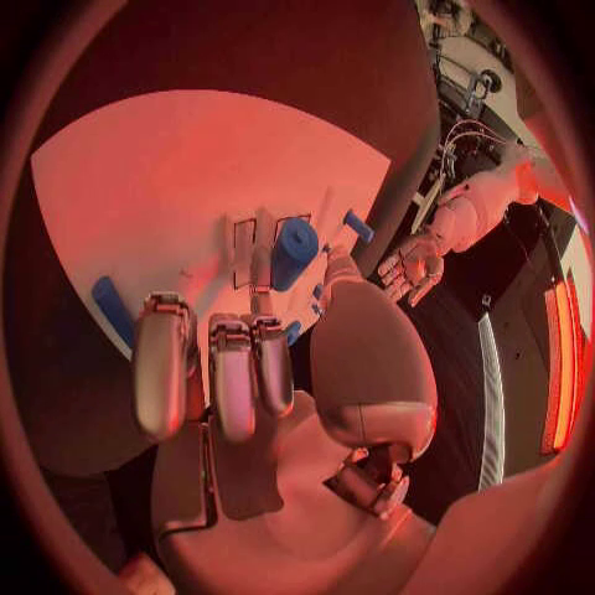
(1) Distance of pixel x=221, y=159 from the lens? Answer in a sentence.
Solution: The distance between the lens and pixel x=221, y=159 is 77 millimetres.
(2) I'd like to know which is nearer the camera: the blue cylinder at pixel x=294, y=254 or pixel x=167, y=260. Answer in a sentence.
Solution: The blue cylinder at pixel x=294, y=254 and pixel x=167, y=260 differ in depth, and the closer of them is pixel x=167, y=260.
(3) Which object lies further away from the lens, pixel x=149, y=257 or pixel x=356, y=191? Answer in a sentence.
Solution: Ranking pixel x=149, y=257 and pixel x=356, y=191 by depth, the farther comes out as pixel x=356, y=191.
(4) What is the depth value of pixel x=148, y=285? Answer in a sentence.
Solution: From the lens, pixel x=148, y=285 is about 85 millimetres away.
